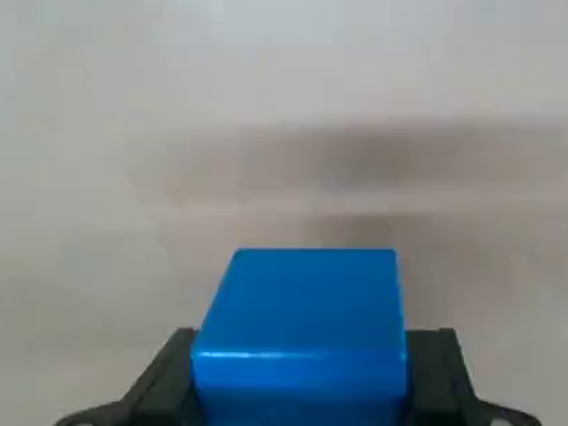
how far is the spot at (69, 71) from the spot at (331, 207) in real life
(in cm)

14.0

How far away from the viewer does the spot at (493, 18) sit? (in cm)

22.5

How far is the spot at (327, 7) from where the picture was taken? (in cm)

23.3

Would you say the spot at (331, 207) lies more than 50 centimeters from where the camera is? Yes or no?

no

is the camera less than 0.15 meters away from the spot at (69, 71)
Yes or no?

no

